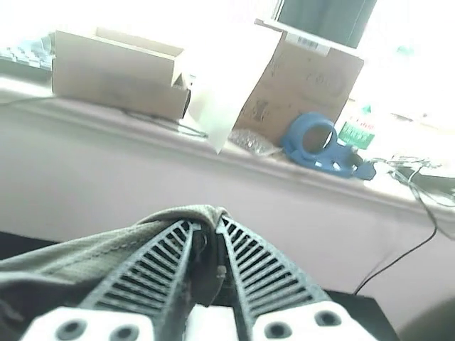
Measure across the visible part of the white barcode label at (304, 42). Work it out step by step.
Real size ~ 8.7 cm
Edges: (286, 35), (328, 52)
Apparent size = sqrt((328 - 286)**2 + (52 - 35)**2) = 45 px
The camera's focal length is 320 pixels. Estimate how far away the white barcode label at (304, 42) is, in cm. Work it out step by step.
Depth = focal length * real size / apparent size = 320 * 8.7 / 45 = 61.9 cm
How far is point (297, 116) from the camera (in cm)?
65.0
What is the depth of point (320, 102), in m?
0.65
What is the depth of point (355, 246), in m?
0.65
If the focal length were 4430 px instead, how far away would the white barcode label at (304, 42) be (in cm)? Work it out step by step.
Depth = focal length * real size / apparent size = 4430 * 8.7 / 45 = 856.5 cm
